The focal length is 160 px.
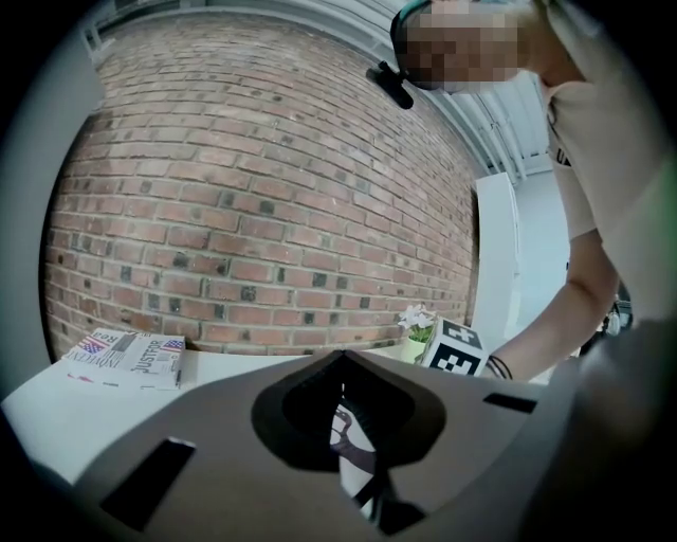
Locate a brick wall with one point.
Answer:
(266, 192)

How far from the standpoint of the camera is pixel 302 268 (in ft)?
1.472

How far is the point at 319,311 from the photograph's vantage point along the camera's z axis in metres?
0.478

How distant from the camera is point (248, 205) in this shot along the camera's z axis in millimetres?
374

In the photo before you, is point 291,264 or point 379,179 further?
point 379,179

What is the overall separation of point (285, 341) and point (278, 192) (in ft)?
1.405

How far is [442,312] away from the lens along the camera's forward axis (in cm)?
80.9

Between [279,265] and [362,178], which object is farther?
[362,178]

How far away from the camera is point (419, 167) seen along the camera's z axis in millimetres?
677

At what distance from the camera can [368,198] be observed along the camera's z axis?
1.775ft

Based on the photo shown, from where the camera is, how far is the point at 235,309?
371 millimetres

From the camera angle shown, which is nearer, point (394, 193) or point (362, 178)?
point (362, 178)

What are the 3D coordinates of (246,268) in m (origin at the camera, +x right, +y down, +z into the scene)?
(-0.236, -0.011, 0.382)

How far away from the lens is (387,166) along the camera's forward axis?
1.901ft

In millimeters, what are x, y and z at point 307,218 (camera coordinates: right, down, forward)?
(-89, -157, 448)

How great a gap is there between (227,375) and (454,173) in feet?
4.989

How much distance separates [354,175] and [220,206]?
43.7 centimetres

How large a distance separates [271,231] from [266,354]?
1.135 feet
